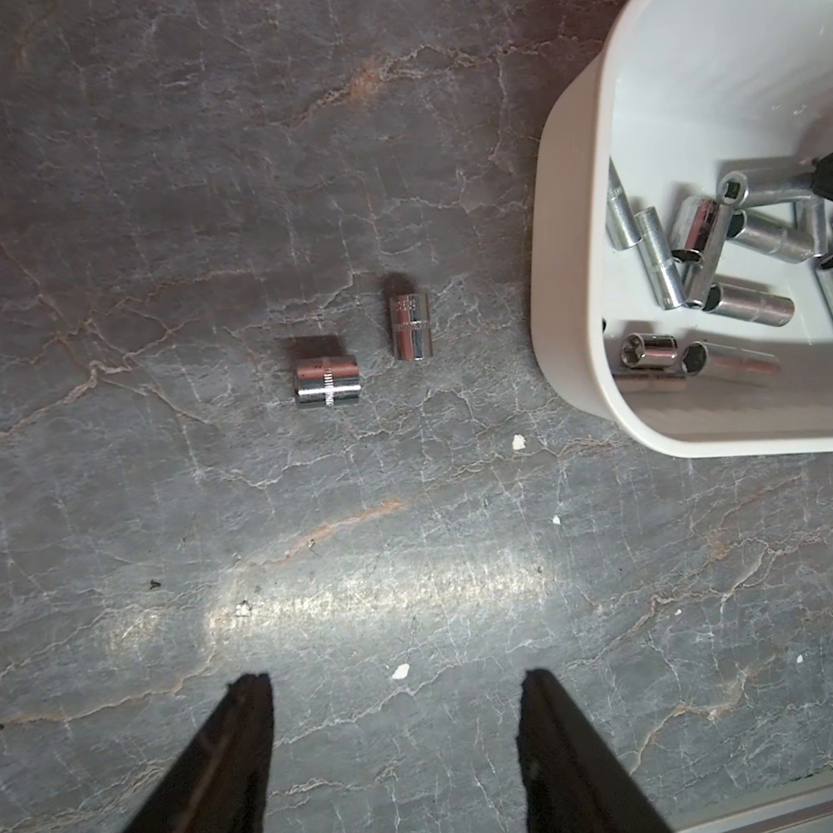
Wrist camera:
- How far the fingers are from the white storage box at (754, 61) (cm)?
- 28 centimetres
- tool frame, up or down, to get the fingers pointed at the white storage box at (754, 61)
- up
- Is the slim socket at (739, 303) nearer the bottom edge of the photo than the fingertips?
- no
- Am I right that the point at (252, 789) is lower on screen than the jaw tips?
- yes
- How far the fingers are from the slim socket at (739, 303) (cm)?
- 26 centimetres
